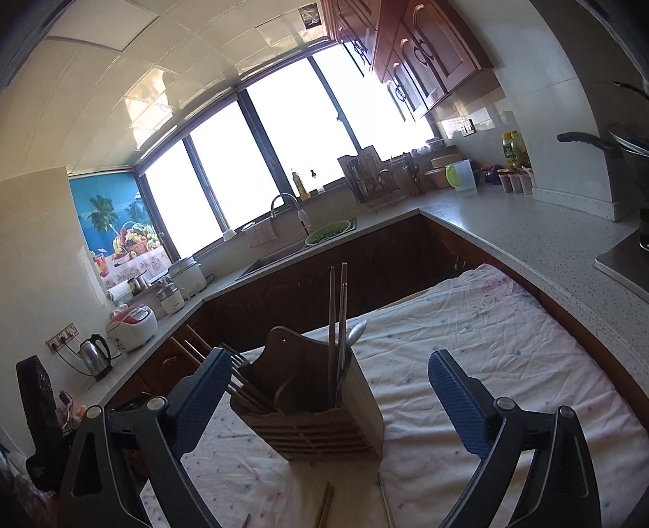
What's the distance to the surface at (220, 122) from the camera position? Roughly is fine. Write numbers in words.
One hundred eighty-eight centimetres

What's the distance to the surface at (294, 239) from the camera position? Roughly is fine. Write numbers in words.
One hundred eighty-eight centimetres

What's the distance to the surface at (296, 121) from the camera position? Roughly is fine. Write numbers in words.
One hundred eighty-two centimetres

